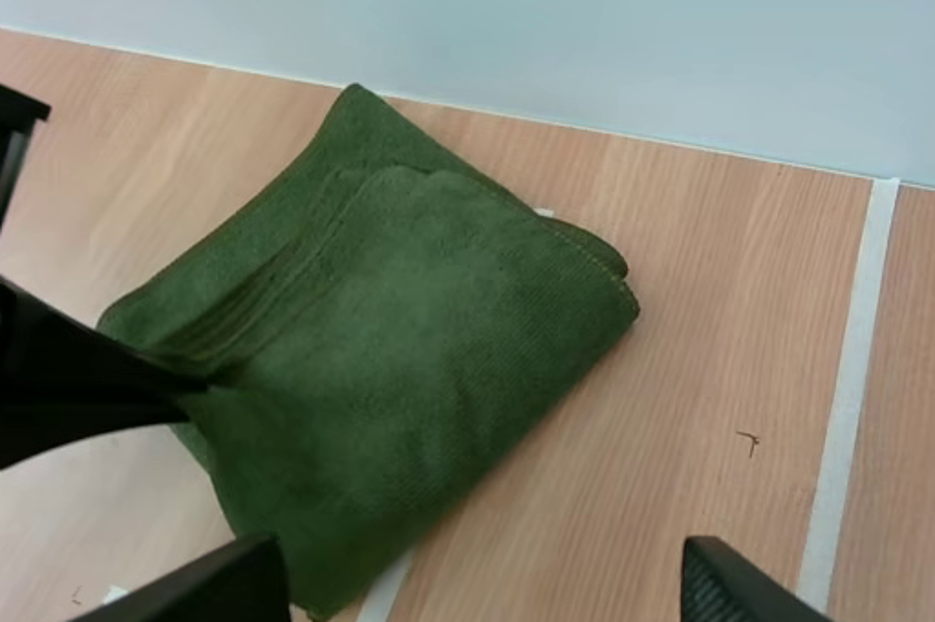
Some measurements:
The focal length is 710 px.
Prompt: The green towel less wide than 10 centimeters? Answer in JSON.
Response: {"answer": false}

Prompt: How far away does the green towel sit from the point where this was shot? Measure in cm. Answer in JSON.
Response: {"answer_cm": 31.8}

